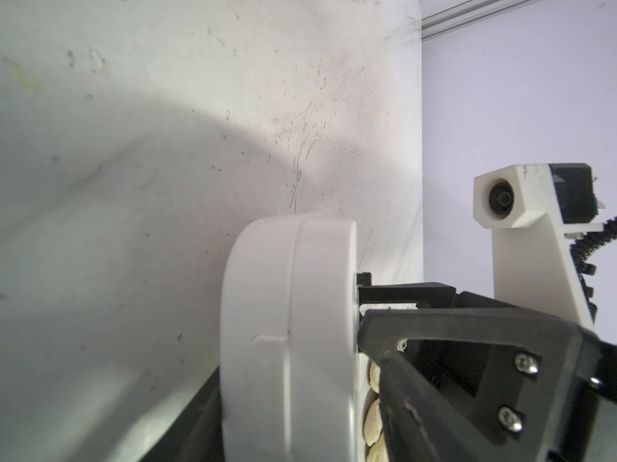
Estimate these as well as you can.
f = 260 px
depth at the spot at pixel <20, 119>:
6.3 cm.
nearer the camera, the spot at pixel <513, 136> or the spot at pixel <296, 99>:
The spot at pixel <296, 99>.
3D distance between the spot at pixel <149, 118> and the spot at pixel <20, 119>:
3.1 cm.
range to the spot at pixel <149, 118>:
8.7 cm.
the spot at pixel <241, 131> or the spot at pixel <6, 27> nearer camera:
The spot at pixel <6, 27>.
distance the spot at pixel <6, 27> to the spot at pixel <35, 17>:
0.7 cm.
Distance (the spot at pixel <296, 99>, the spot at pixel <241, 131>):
5.4 cm.
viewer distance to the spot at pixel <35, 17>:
6.5 cm.
